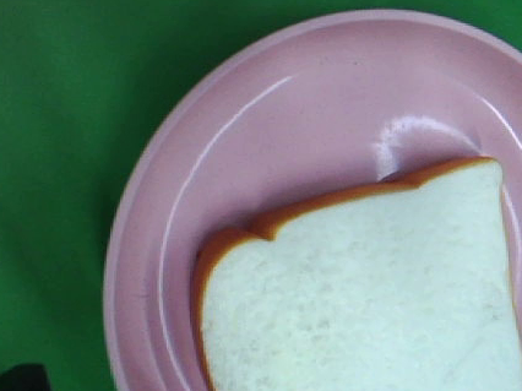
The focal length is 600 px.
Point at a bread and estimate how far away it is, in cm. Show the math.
Position in the image: (354, 320)
Edge pixels: (201, 360), (509, 279)
Apparent size = sqrt((509 - 201)^2 + (360 - 279)^2) = 318 px
Actual size: about 12.8 cm
Distance from the camera = focal length * actual size / apparent size = 600 * 12.8 / 318 = 24.2 cm
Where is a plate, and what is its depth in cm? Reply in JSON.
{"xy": [352, 98], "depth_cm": 23.1}
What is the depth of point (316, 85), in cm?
22.6
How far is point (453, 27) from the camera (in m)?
0.21
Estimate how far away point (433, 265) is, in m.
0.23
